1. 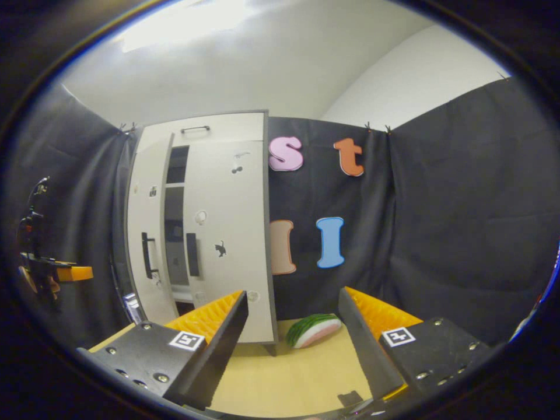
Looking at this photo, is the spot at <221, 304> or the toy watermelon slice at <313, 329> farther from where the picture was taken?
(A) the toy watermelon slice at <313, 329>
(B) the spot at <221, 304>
(A)
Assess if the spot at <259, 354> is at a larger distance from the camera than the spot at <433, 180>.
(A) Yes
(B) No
(B)
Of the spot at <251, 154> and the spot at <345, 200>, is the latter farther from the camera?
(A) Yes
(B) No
(A)
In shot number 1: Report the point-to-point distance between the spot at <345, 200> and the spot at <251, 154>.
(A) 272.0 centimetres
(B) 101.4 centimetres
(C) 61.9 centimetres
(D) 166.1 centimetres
(C)
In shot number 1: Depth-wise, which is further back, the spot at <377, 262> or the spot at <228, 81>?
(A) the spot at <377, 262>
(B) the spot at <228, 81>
(B)
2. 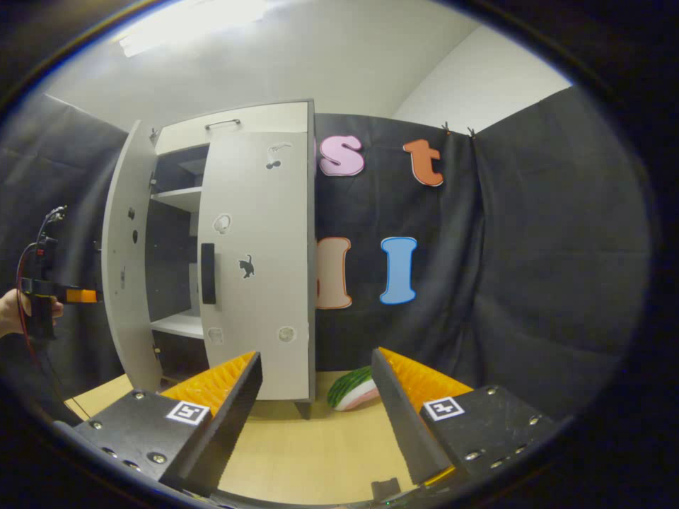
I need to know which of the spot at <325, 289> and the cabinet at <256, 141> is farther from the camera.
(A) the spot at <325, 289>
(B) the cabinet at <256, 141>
(A)
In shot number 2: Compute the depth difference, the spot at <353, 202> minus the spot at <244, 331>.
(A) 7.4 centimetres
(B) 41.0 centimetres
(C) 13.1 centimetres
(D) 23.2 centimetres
(B)
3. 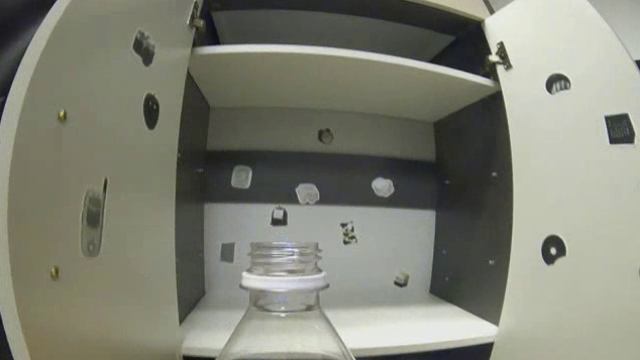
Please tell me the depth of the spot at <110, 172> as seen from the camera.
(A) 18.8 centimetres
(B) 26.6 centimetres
(A)
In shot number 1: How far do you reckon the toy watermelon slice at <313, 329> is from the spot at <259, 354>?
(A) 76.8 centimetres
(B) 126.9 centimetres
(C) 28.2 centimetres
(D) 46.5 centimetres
(C)
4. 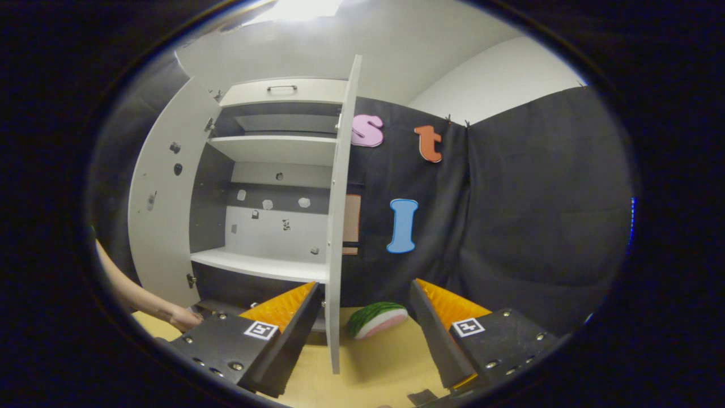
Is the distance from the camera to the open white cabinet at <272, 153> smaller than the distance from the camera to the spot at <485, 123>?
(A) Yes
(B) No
(A)
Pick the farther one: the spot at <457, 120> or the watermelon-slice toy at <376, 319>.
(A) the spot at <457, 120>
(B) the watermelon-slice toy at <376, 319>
(A)
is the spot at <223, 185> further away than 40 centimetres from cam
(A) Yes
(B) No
(A)
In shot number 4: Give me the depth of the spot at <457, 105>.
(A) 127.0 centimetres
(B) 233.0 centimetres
(A)
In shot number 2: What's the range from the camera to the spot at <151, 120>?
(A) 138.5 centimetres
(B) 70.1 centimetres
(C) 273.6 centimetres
(A)
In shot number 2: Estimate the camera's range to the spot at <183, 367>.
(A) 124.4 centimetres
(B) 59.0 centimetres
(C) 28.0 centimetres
(B)
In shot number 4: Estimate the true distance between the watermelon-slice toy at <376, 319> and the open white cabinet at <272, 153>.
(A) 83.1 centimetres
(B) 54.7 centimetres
(A)
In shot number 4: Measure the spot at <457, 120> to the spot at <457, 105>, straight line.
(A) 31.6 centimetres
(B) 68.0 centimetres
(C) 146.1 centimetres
(A)
